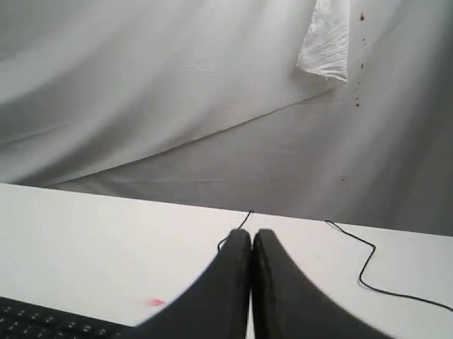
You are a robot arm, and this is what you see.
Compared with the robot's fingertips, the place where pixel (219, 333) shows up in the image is lower.
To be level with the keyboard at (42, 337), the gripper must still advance 21.6 cm.
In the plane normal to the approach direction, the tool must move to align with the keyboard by 21.3 cm left and 23.1 cm down.
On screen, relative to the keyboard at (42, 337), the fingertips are higher.
